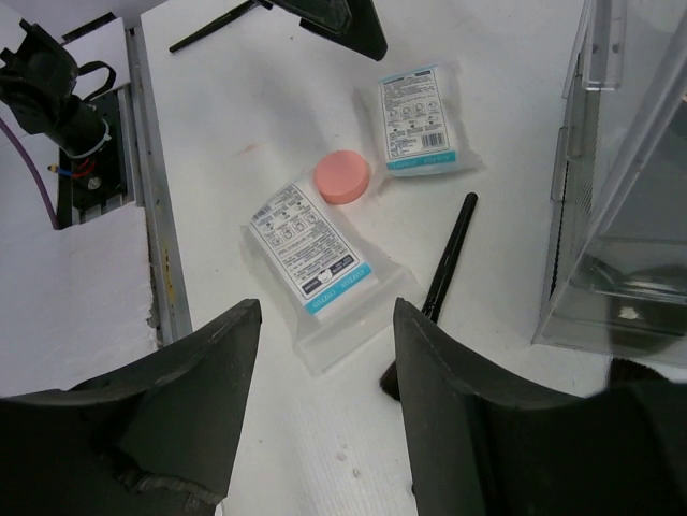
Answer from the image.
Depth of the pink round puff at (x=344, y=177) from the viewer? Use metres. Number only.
0.41
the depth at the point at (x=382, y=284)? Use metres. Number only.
0.35
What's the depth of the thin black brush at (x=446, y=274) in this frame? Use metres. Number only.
0.35
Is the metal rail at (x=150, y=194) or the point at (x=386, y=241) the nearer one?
point at (x=386, y=241)
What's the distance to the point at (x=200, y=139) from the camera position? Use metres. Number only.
0.52
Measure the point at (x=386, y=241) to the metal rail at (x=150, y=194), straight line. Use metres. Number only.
0.30
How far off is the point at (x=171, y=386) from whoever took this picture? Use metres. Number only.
0.08
